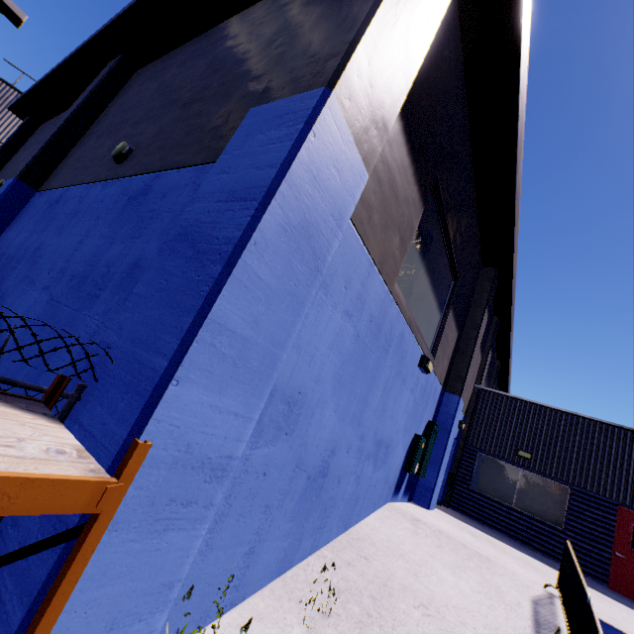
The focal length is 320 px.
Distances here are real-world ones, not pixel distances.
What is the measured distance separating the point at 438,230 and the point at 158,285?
263 inches

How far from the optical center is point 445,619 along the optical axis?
4.35m

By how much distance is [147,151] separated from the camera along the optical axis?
5.74 m

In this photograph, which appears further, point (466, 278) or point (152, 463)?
point (466, 278)

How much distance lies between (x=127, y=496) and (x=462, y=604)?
18.0 feet

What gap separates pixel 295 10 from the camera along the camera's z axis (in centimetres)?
545

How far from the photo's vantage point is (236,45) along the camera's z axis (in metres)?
6.18

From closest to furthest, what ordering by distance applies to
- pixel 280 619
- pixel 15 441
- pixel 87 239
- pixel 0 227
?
pixel 15 441
pixel 280 619
pixel 87 239
pixel 0 227

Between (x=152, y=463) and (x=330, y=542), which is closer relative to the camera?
(x=152, y=463)

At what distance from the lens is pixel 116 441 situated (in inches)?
71.4

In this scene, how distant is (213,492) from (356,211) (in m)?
3.47

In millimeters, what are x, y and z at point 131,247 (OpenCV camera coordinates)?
(-2438, -917, 4160)

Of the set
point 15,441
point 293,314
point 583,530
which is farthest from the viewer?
point 583,530

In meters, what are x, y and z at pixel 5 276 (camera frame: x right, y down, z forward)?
(-6.20, -0.80, 6.31)

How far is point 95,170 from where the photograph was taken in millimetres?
6801

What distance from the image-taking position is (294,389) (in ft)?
12.4

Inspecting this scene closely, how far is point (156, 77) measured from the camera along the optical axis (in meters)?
8.27

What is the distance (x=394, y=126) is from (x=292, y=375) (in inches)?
150

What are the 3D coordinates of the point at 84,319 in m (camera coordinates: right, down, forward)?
(-2.81, 0.03, 3.83)

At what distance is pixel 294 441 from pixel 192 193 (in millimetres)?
3383

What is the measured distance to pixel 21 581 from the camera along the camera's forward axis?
166cm

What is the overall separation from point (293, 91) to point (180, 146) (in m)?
3.03

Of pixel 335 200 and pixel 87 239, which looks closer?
pixel 335 200
